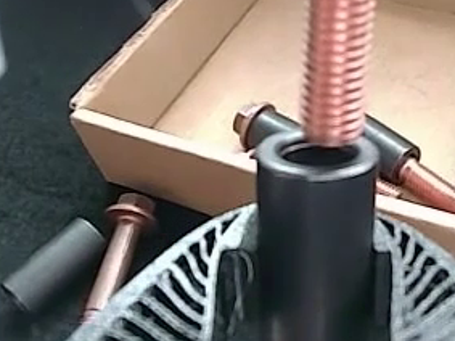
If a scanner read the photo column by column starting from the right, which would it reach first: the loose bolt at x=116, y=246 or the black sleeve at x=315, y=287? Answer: the black sleeve
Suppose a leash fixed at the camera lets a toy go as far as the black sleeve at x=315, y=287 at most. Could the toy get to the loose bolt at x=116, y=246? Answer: no
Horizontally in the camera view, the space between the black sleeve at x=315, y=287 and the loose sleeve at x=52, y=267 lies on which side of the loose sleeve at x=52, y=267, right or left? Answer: right
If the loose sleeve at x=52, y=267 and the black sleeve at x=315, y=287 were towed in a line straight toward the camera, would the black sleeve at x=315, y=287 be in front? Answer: yes
